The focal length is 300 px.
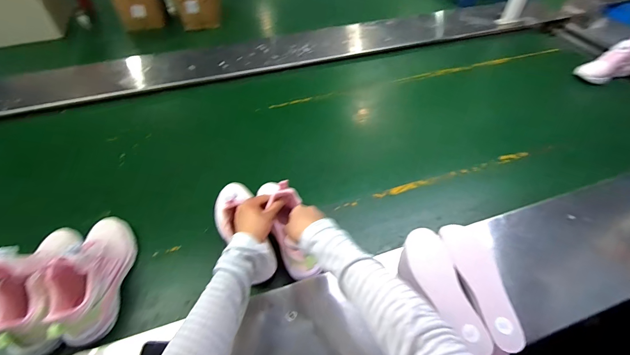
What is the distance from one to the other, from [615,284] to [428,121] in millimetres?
688

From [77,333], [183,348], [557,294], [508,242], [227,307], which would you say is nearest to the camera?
[183,348]

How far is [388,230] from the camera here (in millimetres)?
710

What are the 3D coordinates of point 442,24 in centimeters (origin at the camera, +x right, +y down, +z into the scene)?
(59.3, -71.3, 140.8)

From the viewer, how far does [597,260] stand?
2.009 ft

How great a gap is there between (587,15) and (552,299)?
4.538ft

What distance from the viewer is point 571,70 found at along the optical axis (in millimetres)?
1139

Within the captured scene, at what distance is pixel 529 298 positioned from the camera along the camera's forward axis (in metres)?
0.58

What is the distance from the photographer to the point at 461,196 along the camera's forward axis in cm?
75.6

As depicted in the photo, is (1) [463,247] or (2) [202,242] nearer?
(1) [463,247]

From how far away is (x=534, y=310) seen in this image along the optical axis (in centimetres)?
56.2

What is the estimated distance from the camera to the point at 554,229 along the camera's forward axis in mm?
661

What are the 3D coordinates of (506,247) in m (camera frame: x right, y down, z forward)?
(0.411, 0.150, 0.648)

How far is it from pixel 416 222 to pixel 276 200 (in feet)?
1.14

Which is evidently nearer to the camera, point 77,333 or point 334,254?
point 334,254

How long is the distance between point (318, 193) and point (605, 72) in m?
1.10

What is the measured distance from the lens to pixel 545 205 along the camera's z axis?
2.331ft

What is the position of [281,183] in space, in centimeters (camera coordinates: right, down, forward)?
(-6.3, 1.2, 58.3)

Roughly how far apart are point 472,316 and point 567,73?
45.32 inches

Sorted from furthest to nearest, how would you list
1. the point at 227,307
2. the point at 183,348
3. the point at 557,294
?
the point at 557,294, the point at 227,307, the point at 183,348

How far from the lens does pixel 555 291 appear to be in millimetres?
590

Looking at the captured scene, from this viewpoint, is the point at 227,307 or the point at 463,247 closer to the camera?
the point at 227,307

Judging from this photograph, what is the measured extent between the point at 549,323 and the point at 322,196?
0.51m
